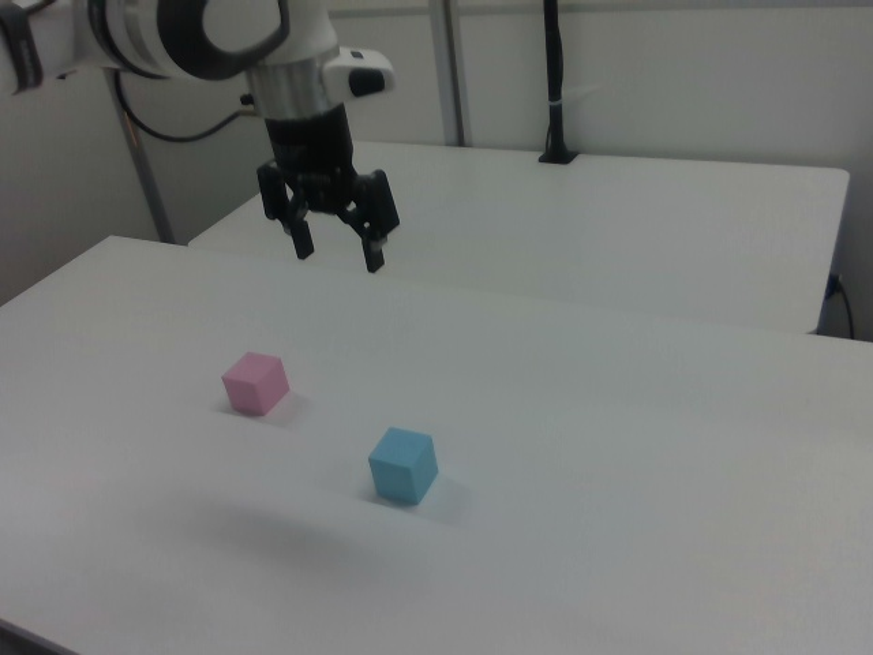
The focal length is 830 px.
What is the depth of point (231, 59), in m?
0.640
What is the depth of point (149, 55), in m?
0.642
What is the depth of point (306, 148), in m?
0.752
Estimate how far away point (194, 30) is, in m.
0.615
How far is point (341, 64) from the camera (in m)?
0.724
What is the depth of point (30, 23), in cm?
63.6
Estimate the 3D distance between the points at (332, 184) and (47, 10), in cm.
27.3
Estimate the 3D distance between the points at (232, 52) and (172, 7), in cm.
5.2
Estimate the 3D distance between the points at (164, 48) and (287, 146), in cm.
15.7
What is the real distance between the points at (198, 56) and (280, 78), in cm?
9.5
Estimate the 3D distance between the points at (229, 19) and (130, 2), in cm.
7.7
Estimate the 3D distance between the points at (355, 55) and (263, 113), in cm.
9.8
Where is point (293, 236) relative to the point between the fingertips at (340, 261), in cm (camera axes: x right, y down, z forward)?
-4.8, -2.5, -0.1
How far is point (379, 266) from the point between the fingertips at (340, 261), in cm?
5.5
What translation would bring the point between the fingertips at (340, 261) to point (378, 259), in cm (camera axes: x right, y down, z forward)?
4.2, 0.2, -4.0
